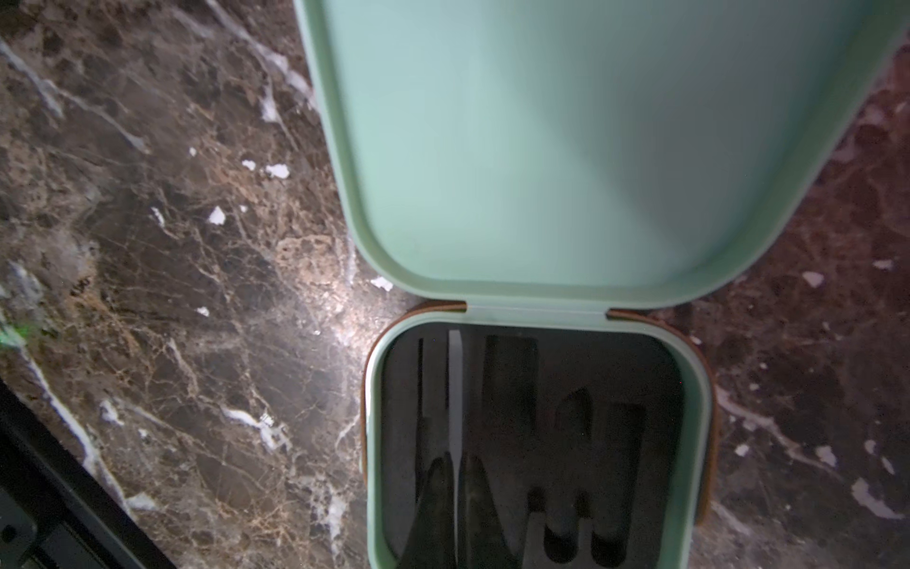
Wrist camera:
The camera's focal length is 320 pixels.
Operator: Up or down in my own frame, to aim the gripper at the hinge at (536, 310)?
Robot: up
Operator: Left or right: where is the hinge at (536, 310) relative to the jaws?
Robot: right
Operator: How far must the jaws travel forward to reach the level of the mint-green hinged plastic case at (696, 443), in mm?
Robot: 16 mm
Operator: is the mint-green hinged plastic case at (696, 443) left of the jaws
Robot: no
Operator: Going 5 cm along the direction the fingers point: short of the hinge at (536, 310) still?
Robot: no
